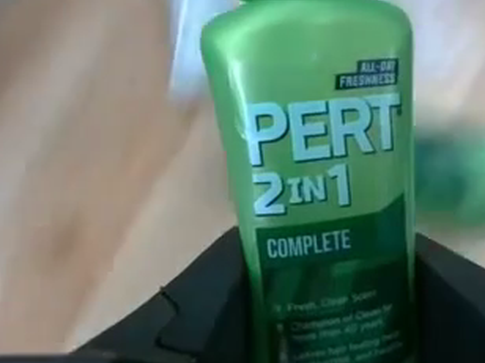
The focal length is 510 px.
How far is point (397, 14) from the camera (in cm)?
8.0
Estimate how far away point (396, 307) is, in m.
0.08
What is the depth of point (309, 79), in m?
0.08
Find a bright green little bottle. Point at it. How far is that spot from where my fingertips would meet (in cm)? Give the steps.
Where the fingertips would meet: at (328, 250), depth ≈ 11.0 cm
Bright green little bottle: at (306, 52), depth ≈ 7.6 cm
Forward = object depth − fingertip depth = 7.6 − 11.0 = -3.4 cm
Right of the fingertips ≈ -0.6 cm
Down from the fingertips ≈ -3.5 cm
Total distance = √(forward² + right² + down²) = √((-3.4)² + (-0.6)² + (-3.5)²) = 4.9 cm
